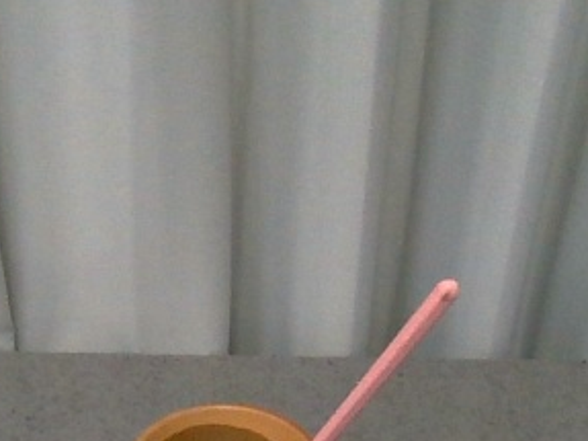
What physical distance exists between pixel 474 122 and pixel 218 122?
0.616 ft

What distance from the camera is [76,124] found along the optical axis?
1.864 feet

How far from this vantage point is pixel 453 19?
601mm

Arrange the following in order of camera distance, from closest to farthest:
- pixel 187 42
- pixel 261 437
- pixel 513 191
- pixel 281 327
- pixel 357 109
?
1. pixel 261 437
2. pixel 187 42
3. pixel 357 109
4. pixel 513 191
5. pixel 281 327

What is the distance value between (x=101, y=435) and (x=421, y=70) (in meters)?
0.341

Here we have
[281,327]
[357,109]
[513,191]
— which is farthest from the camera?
[281,327]

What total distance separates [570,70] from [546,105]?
29 mm

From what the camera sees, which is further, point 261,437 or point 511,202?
point 511,202

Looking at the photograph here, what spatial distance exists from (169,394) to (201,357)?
0.176 feet

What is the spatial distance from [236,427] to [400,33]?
0.322 meters

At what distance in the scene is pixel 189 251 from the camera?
0.603m

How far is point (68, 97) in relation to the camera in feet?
1.841

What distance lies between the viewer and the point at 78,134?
570 mm

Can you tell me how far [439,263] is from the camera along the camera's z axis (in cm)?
66.7

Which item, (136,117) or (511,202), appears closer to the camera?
(136,117)

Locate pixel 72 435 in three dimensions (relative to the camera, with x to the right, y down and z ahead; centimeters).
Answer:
(-15.1, 14.7, 53.3)

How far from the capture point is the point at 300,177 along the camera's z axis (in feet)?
1.994

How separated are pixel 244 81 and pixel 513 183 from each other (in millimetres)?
207

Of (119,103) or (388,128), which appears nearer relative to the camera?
(119,103)

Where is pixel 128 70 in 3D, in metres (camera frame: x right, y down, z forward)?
(-0.110, -0.098, 0.544)

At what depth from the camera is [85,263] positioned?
0.610 metres

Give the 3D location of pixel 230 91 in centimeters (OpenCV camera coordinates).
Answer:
(-4.5, -8.8, 57.3)

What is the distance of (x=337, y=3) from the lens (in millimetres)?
554
